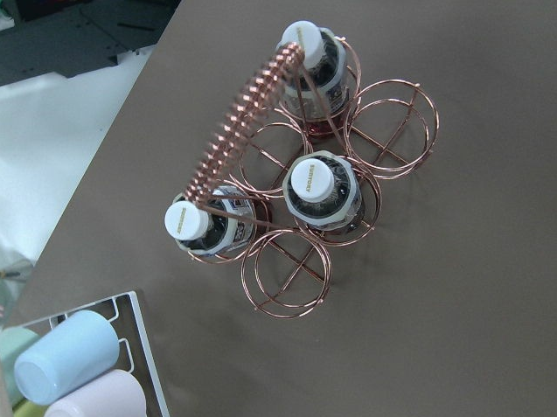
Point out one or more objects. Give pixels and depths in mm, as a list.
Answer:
- tea [312,181]: 280 mm
- basket [239,129]: 231 mm

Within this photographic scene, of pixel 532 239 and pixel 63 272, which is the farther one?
pixel 63 272

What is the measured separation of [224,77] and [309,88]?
224 mm

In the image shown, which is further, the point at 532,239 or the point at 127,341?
the point at 127,341

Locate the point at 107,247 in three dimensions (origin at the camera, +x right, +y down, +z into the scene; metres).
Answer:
(-0.234, 0.054, 0.555)

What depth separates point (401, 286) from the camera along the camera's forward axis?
470mm

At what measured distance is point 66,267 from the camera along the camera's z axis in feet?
1.856

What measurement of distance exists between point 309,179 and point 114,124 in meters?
0.396

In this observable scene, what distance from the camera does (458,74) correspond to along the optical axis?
18.81 inches

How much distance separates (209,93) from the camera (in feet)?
1.784

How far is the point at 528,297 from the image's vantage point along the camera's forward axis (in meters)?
0.441

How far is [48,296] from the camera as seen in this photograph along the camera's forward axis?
563 mm

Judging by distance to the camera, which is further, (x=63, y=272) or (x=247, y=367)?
(x=63, y=272)

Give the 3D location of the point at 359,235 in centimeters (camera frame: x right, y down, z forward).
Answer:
(9.6, 3.2, 48.0)

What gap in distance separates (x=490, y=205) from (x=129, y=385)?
0.426 m

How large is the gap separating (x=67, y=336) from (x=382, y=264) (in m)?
0.343

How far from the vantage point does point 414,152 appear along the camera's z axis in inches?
18.92

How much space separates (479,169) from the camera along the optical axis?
1.521 ft
